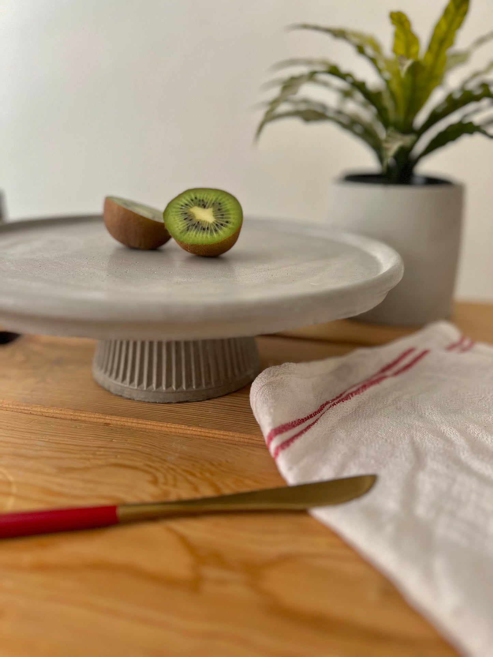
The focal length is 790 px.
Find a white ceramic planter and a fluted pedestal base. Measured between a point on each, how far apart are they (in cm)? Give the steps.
White ceramic planter: at (411, 238), depth ≈ 64.7 cm
Fluted pedestal base: at (175, 368), depth ≈ 50.0 cm
Difference across the image ≈ 20.5 cm
Depth difference = 64.7 − 50.0 = 14.7 cm
Total distance = √(difference across the image² + depth difference²) = √(20.5² + 14.7²) = 25.2 cm
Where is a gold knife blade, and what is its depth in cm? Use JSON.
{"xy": [256, 500], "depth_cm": 40.5}
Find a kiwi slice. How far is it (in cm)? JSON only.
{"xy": [204, 221], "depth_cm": 52.4}
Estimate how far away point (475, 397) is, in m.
0.499
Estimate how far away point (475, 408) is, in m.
0.485
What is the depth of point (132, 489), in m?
0.421
